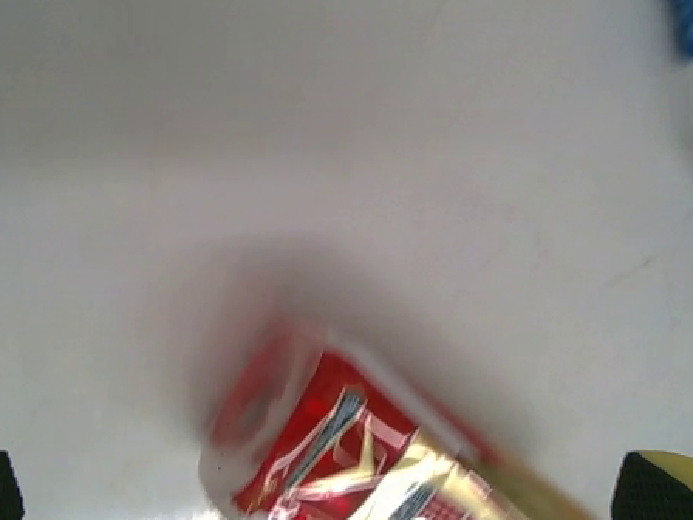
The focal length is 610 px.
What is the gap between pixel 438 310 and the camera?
255mm

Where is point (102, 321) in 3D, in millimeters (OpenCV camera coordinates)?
(-86, 22, 208)

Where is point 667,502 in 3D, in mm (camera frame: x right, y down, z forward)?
(43, 32, 84)

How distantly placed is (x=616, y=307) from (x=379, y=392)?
0.16 meters

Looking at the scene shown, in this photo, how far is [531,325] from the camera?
0.27 m

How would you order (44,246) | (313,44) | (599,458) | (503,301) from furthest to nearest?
(599,458)
(503,301)
(313,44)
(44,246)

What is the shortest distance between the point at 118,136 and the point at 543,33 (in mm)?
185

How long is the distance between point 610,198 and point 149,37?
210 mm

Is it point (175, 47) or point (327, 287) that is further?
point (327, 287)

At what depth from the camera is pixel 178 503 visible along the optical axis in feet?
0.72

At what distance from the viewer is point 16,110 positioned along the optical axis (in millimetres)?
196

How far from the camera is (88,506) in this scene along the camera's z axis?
209 millimetres

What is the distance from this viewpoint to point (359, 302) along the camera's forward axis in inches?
9.54

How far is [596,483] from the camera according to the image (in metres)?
0.29

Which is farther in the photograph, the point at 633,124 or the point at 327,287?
the point at 633,124

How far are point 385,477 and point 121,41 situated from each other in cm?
16.9

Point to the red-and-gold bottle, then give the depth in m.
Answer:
(409, 505), 0.182 m

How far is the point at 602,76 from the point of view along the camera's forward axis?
0.28 metres
